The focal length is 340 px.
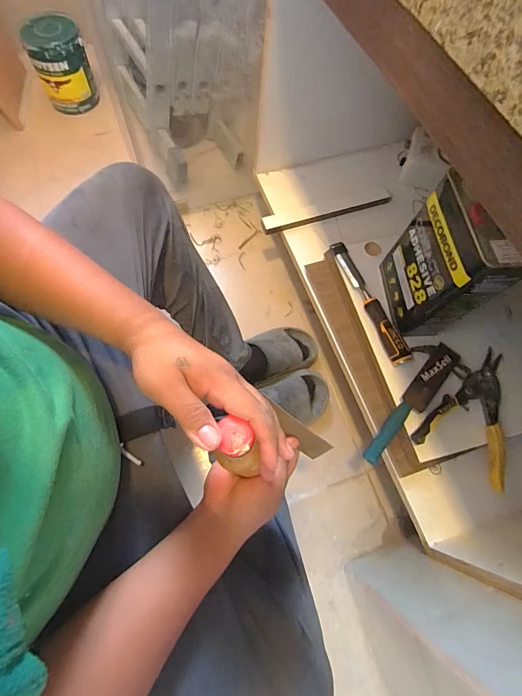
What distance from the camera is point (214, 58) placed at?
0.893 metres

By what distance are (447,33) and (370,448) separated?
0.536 meters

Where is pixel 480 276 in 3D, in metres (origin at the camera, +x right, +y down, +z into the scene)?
(0.286, -0.097, 0.462)

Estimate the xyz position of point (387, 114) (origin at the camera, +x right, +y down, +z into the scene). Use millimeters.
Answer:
(266, -502, 708)

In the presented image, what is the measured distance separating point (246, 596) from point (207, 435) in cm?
26.5

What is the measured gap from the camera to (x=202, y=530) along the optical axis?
0.369 meters

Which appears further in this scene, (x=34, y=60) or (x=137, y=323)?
(x=34, y=60)

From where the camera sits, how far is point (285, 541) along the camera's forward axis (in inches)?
20.64

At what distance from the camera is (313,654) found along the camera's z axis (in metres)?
0.417

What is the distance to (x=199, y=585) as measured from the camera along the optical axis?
1.130 ft

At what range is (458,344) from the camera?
700mm

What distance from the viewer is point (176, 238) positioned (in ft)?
1.823

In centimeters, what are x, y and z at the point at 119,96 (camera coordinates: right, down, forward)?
(-49.1, -87.5, 108.1)

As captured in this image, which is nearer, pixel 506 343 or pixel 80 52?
pixel 506 343

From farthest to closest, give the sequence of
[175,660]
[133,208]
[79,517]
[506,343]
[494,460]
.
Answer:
[506,343] → [494,460] → [133,208] → [175,660] → [79,517]

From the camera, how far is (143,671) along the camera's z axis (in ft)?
0.972

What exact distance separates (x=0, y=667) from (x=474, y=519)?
709 millimetres

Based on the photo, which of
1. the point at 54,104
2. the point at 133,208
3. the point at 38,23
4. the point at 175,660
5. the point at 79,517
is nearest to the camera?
the point at 79,517

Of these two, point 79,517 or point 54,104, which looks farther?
point 54,104

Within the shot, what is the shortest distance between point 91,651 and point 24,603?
0.086 meters

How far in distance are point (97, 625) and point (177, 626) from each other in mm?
70

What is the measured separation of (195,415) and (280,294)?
686 mm

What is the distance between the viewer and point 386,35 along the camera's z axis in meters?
0.340
